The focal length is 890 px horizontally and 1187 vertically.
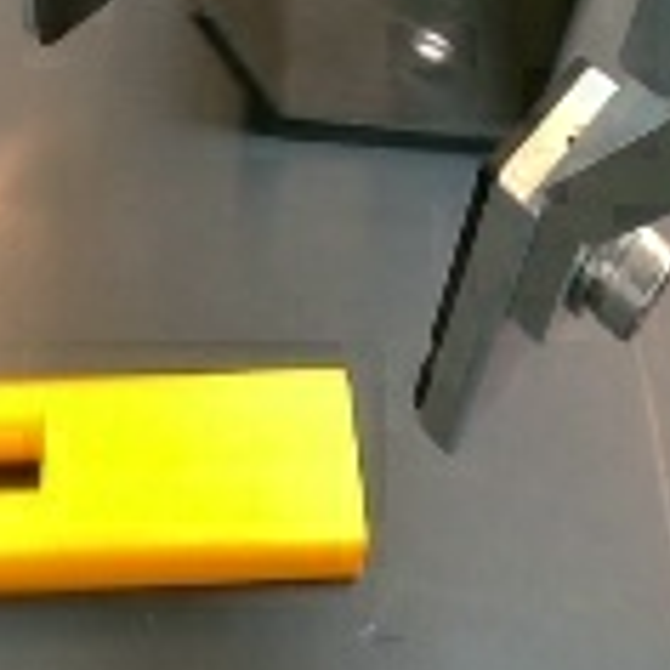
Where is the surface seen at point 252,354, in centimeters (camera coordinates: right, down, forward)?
(-2.3, 0.4, 24.1)

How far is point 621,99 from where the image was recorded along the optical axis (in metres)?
0.102

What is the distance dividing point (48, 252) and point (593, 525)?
6.11 inches

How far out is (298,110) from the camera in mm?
274

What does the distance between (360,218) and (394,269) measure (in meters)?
0.016

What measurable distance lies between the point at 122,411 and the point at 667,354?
0.150 metres

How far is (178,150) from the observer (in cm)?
27.0

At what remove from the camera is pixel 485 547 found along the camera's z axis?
22.7cm

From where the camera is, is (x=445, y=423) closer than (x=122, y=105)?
Yes

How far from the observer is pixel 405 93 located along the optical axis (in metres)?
0.283

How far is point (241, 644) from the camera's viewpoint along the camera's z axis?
206 millimetres

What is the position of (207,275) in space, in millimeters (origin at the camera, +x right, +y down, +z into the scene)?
(-36, -13, 251)

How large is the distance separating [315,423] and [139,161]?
91 mm

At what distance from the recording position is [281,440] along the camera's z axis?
0.214 metres

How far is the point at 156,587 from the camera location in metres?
0.209

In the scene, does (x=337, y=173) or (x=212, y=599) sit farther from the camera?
(x=337, y=173)

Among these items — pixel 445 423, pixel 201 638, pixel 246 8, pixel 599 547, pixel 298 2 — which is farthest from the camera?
pixel 298 2

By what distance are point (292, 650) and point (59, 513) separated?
59 millimetres

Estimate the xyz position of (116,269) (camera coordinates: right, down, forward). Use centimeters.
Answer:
(-6.2, -1.4, 24.7)

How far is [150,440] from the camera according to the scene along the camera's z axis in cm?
20.9

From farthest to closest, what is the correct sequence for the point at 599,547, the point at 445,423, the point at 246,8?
the point at 246,8 > the point at 599,547 > the point at 445,423

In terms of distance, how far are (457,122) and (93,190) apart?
0.365 feet
